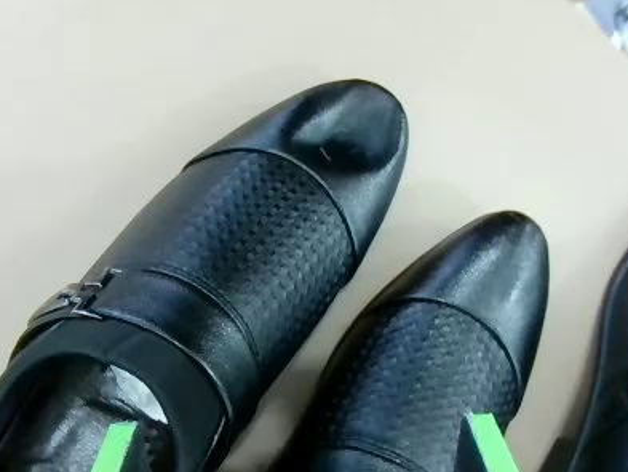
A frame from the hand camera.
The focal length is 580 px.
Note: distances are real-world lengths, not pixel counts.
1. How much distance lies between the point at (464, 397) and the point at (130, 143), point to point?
186mm
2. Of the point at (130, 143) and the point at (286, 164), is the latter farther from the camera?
Nope
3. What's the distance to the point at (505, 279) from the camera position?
239mm
